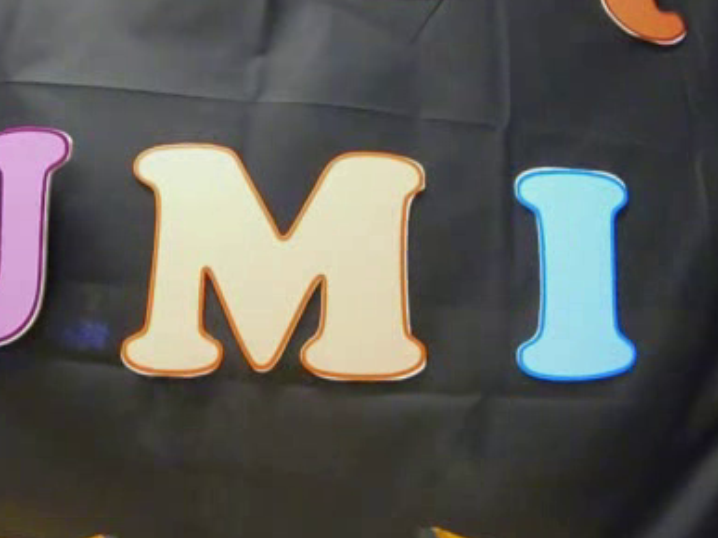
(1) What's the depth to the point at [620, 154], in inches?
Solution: About 32.1 inches.
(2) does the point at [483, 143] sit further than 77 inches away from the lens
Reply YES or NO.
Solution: NO.
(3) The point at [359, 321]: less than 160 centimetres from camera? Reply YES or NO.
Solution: YES.
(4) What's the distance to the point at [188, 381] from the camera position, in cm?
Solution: About 68.5 centimetres.
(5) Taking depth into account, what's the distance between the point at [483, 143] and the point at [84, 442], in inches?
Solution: About 27.3 inches.
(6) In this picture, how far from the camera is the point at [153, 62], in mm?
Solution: About 722 millimetres.
